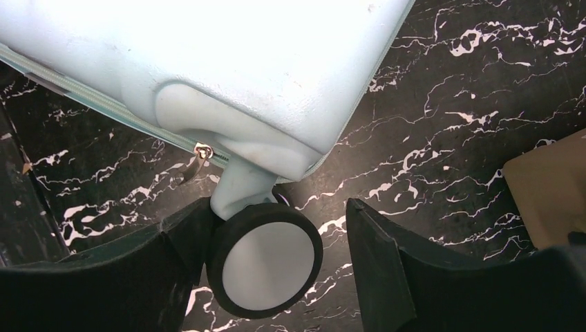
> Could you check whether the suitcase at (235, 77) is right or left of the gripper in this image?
Left.
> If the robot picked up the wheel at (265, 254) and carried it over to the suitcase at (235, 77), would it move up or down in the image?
Up.
